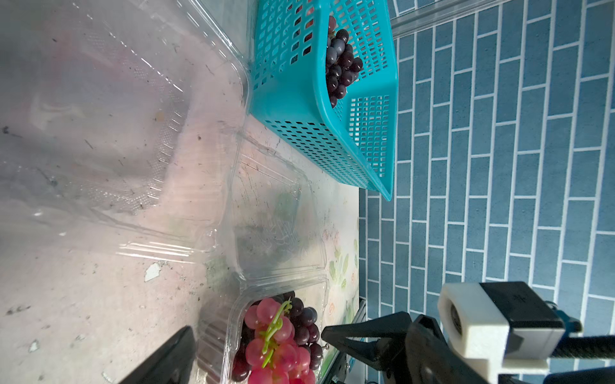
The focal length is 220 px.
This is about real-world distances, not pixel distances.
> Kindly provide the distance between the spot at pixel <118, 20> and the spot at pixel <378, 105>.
The vector from the spot at pixel <118, 20> to the spot at pixel <378, 105> has a length of 43.6 cm.
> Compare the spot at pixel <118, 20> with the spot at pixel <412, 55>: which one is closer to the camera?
From the camera's viewpoint, the closer of the spot at pixel <118, 20> and the spot at pixel <412, 55> is the spot at pixel <118, 20>.
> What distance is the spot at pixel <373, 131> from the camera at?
From where the picture was taken, the spot at pixel <373, 131> is about 45.5 cm away.
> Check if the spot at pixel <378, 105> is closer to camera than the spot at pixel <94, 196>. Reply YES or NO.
NO
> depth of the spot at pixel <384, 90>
The distance between the lens and the spot at pixel <384, 90> is 45.8 cm.
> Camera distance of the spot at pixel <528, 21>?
The spot at pixel <528, 21> is at a depth of 45.1 cm.
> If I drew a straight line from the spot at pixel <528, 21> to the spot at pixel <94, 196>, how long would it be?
The spot at pixel <94, 196> lies at a distance from the spot at pixel <528, 21> of about 76.8 cm.
